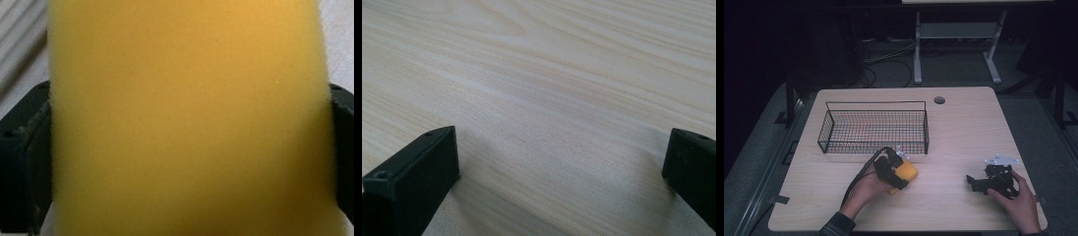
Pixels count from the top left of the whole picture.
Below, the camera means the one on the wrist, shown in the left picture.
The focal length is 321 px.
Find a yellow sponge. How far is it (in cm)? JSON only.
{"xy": [183, 81], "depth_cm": 7.6}
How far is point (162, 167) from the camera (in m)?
0.075
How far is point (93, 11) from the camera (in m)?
0.077
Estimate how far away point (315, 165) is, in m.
0.078
